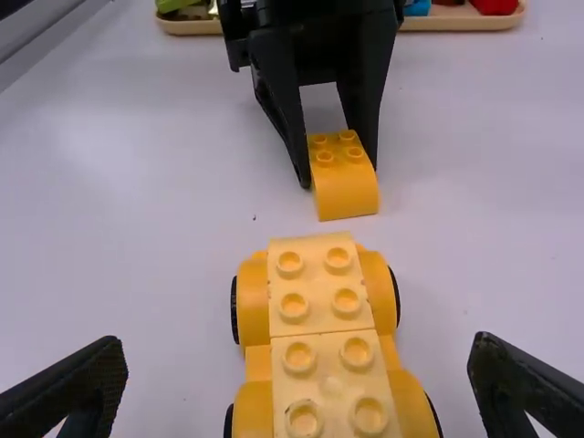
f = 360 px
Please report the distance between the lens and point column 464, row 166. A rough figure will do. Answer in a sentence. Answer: The distance from the camera to point column 464, row 166 is 21 centimeters.
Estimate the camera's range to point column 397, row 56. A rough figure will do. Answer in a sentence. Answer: Seen from the camera, point column 397, row 56 lies at a depth of 32 centimeters.
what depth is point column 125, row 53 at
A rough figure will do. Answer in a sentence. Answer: The camera sees point column 125, row 53 at a depth of 34 centimeters.
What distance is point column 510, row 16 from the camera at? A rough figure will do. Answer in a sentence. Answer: As far as I can tell, point column 510, row 16 is 34 centimeters from the camera.
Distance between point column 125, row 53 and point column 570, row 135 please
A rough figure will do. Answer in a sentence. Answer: Taking depth into account, point column 125, row 53 and point column 570, row 135 are 38 centimeters apart.
